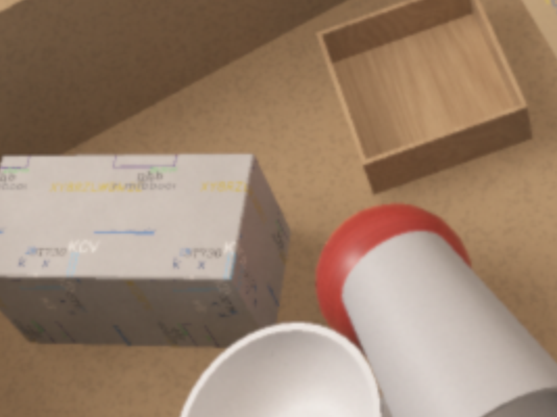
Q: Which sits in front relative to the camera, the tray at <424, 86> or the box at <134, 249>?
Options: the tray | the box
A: the box
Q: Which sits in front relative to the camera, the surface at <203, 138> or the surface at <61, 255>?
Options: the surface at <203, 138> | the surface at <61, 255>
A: the surface at <61, 255>
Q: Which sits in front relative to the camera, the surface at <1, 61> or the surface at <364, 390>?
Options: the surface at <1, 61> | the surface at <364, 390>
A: the surface at <364, 390>
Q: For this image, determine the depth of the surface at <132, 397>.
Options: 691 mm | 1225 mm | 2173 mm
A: 691 mm
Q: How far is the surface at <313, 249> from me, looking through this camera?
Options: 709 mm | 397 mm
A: 709 mm
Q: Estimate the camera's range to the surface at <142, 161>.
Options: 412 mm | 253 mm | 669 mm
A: 669 mm
